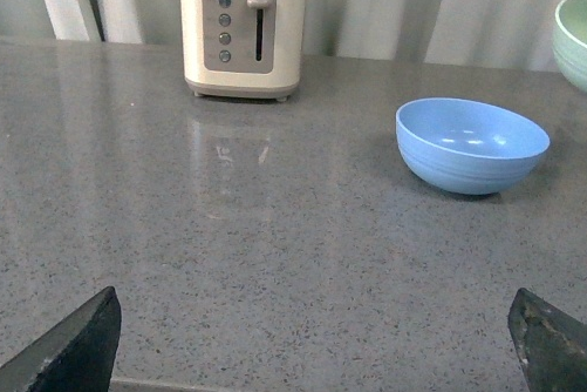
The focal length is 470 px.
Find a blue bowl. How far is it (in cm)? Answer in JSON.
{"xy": [452, 137], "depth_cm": 48.4}
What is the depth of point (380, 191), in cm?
42.6
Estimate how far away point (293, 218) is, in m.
0.385
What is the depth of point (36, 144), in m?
0.489
